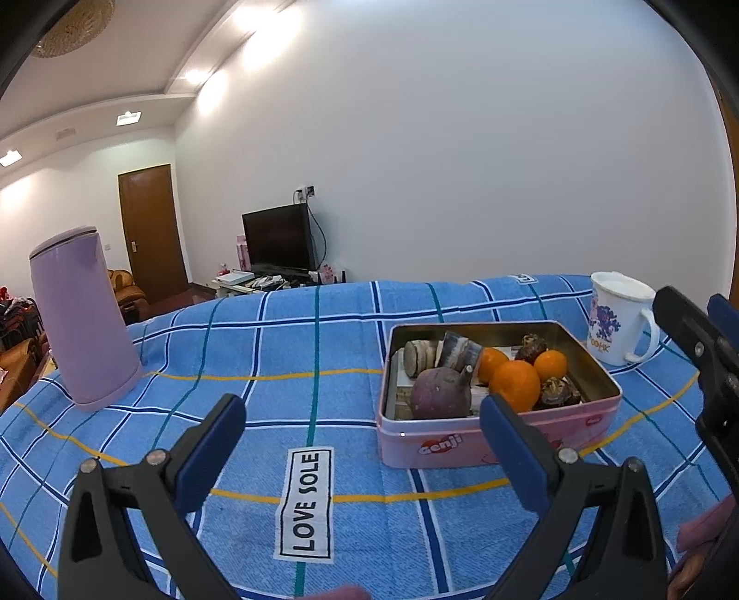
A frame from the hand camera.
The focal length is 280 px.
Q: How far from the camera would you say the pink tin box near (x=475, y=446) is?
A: about 167 mm
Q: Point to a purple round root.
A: (x=441, y=395)
